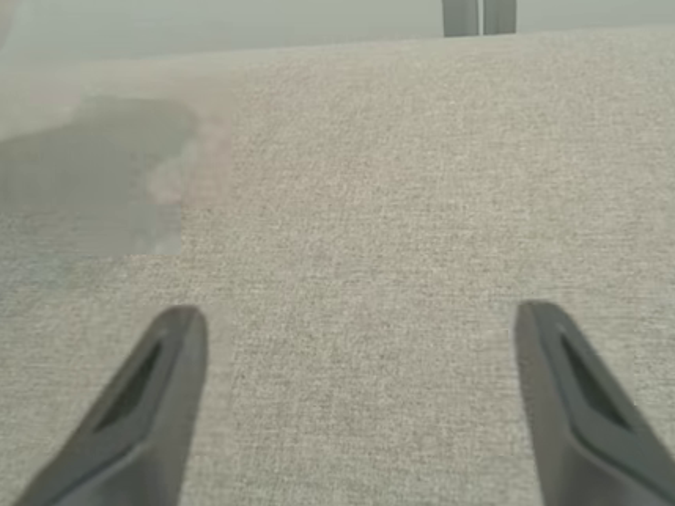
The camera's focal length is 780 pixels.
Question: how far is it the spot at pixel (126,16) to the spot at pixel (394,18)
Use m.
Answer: 0.297 m

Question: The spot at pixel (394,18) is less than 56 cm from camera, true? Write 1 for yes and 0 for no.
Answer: 0

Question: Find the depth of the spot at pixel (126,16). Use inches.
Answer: 34.0 in

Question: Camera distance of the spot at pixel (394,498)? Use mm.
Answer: 224 mm

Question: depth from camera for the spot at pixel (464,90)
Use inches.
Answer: 16.6 in

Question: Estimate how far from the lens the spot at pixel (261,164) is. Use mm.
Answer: 376 mm

